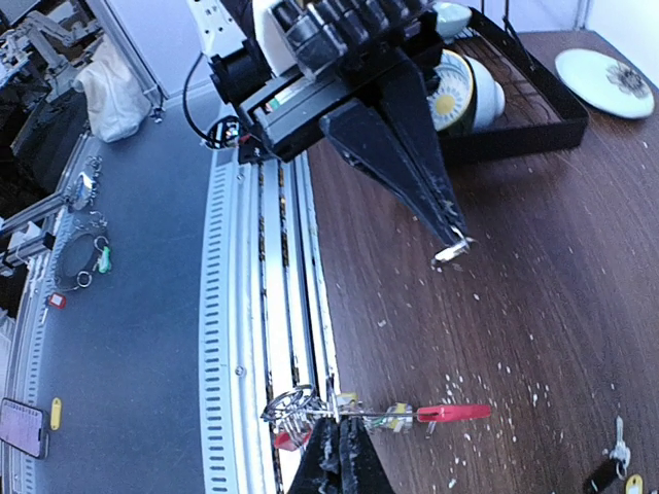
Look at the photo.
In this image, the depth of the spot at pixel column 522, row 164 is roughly 0.407 m.
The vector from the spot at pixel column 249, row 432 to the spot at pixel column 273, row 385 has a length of 0.057 m.
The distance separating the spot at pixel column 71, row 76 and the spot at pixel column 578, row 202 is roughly 1.447 m.
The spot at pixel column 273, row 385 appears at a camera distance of 0.337 m.
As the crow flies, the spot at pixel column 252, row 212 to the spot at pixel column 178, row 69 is 0.440 m.
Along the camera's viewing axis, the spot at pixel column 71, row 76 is 0.896 m out.
